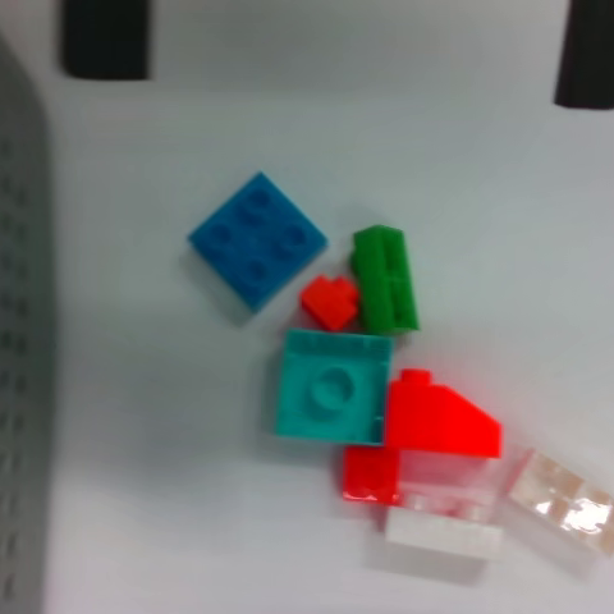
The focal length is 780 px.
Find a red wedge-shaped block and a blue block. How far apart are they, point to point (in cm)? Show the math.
Red wedge-shaped block: at (430, 418), depth ≈ 21.5 cm
Blue block: at (259, 239), depth ≈ 23.3 cm
Gap across the image ≈ 6.9 cm
Depth gap = 23.3 - 21.5 = 1.8 cm
Straight-line distance = √(gap across the image² + depth gap²) = √(6.9² + 1.8²) = 7.1 cm
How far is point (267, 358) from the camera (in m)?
0.236
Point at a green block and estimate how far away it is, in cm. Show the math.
Position in the image: (381, 256)
Edge pixels: (374, 227), (391, 334)
Size in pixels = √((391 - 374)² + (334 - 227)²) = 108 px
Actual size ≈ 3.1 cm
Distance = focal length · actual size / size in pixels = 780 · 3.1 / 108 = 22.4 cm
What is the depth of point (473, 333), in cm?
23.2
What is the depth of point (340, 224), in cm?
24.1
